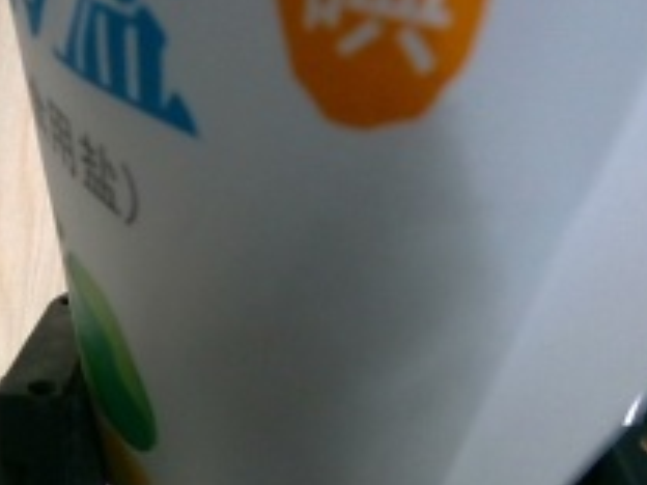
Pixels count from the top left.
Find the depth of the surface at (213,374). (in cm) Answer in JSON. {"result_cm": 6.1}
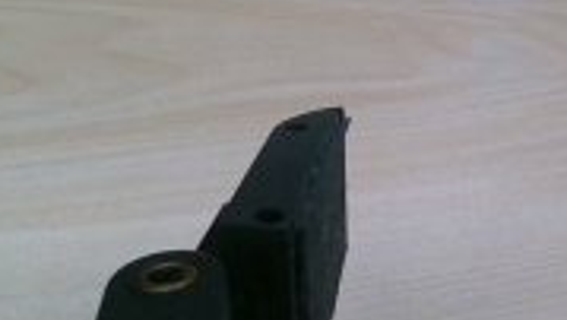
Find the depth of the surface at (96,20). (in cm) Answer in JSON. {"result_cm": 23.0}
